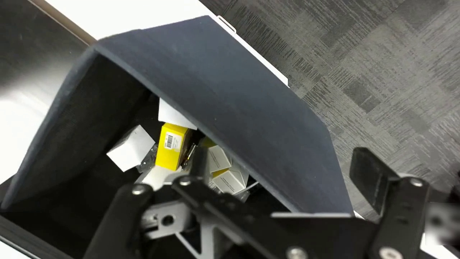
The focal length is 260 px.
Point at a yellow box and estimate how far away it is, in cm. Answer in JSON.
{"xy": [174, 136], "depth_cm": 50.9}
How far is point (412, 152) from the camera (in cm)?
148.7
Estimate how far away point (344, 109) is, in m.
1.441
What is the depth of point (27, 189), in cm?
29.2
